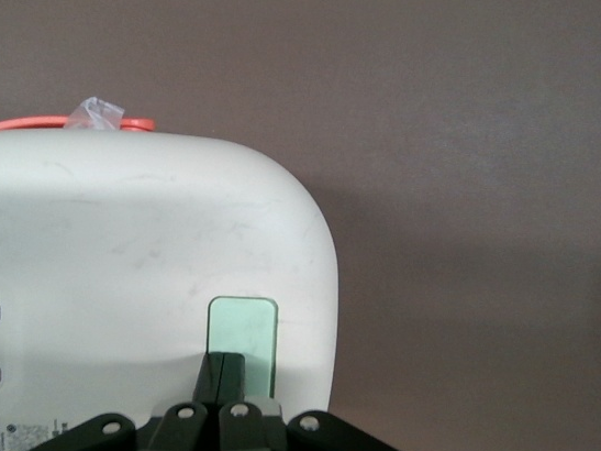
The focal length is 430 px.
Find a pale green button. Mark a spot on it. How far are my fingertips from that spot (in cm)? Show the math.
Where the fingertips would meet: at (227, 366), depth ≈ 15.5 cm
Pale green button: at (246, 323), depth ≈ 15.5 cm
Ahead = object depth − fingertip depth = 15.5 − 15.5 = 0.0 cm
Right of the fingertips ≈ 0.7 cm
Down from the fingertips ≈ -1.6 cm
Straight-line distance = √(ahead² + right² + down²) = √(0.0² + 0.7² + (-1.6)²) = 1.7 cm
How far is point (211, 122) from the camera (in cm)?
32.6
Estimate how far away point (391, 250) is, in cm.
33.6
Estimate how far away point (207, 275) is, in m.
0.153
